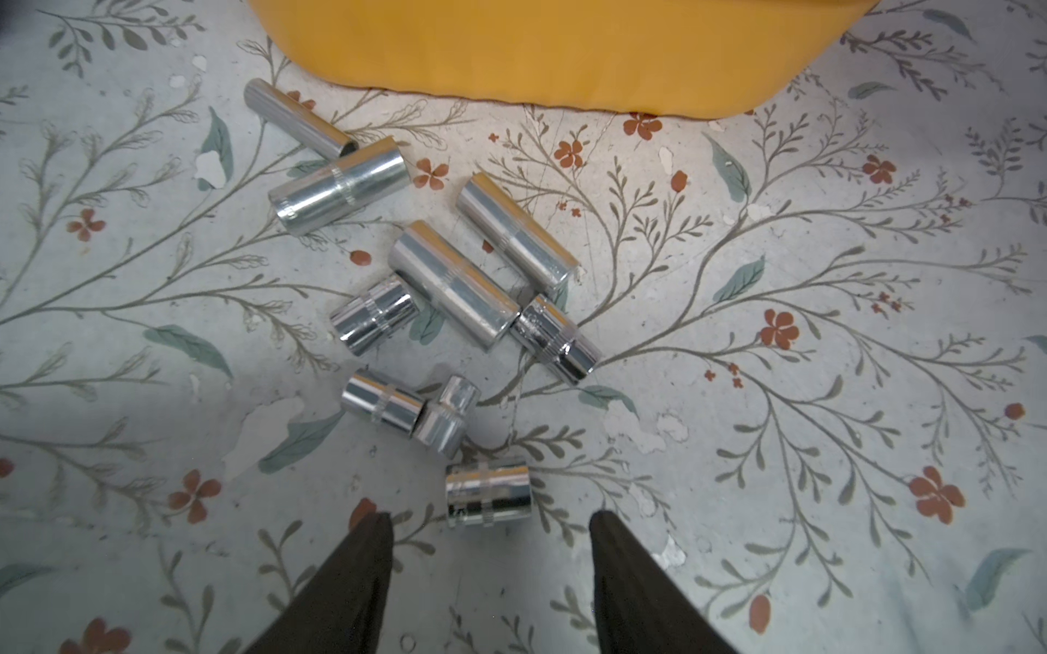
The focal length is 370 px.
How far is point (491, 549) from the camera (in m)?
0.115
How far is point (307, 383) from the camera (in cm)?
12.5
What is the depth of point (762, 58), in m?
0.123
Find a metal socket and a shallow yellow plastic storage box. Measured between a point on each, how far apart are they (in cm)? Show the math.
Metal socket: pixel (518, 237), depth ≈ 13.2 cm
Shallow yellow plastic storage box: pixel (685, 58), depth ≈ 12.5 cm
Difference in the image plane ≈ 8.0 cm
Depth difference = 13.2 − 12.5 = 0.7 cm
Total distance = √(difference in the image plane² + depth difference²) = √(8.0² + 0.7²) = 8.0 cm
